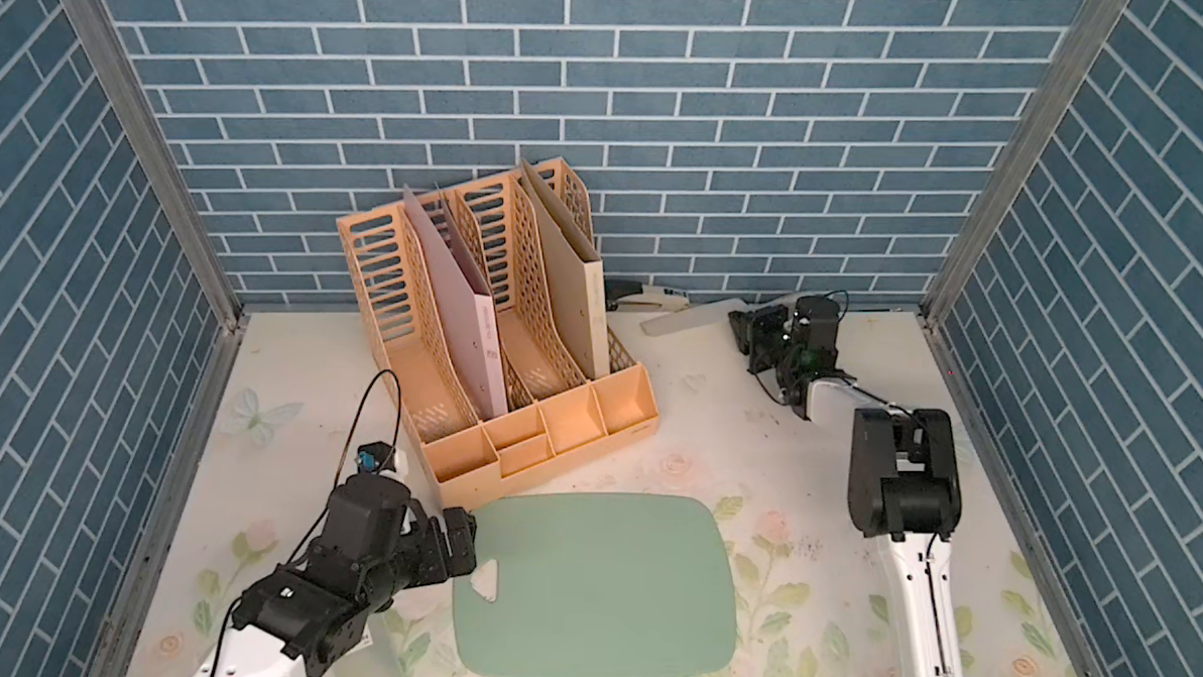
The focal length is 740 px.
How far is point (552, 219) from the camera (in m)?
0.908
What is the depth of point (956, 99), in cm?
99.2
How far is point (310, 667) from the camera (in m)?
0.554
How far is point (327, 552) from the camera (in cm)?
61.3
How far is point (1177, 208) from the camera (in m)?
0.792
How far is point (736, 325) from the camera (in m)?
1.137
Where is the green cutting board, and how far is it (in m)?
(593, 588), 0.923 m
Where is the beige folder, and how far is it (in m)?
(581, 268), 0.867 m
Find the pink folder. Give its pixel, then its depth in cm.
(468, 310), 83.4 cm
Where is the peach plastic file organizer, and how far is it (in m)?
(484, 299), 0.825 m
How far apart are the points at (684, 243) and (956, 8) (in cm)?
46.1
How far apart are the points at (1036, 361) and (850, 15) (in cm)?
53.0
